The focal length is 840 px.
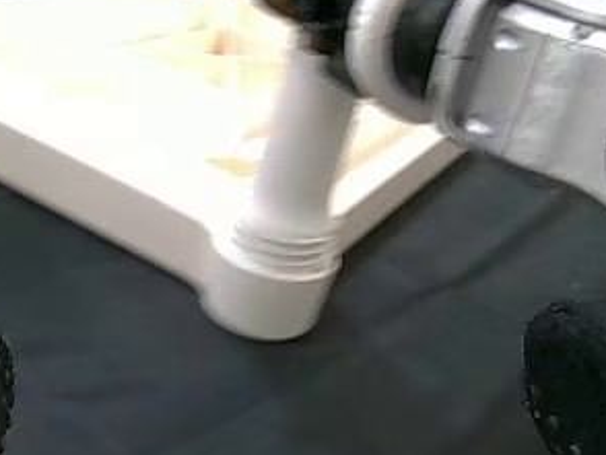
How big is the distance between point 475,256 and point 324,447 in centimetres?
23.0

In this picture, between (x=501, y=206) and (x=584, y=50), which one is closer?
(x=584, y=50)

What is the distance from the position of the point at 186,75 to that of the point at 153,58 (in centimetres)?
3.6

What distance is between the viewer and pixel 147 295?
363 millimetres

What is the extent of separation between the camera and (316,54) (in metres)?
0.313

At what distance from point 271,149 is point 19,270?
12.1 cm

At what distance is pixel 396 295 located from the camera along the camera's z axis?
1.417ft

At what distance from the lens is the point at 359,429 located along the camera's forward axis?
323 millimetres

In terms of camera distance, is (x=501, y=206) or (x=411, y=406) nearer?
(x=411, y=406)

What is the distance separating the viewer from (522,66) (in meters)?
0.251

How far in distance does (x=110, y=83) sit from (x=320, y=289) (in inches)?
11.02

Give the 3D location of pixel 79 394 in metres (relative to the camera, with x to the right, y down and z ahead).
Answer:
(-0.080, 0.060, 0.292)

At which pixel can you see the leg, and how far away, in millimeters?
[291, 176], 341 millimeters

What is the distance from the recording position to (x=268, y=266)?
34.8 cm

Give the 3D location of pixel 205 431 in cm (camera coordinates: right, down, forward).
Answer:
(-3.5, 7.3, 29.4)

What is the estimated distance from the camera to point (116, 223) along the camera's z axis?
0.391 m

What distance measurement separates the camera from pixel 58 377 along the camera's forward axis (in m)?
0.297
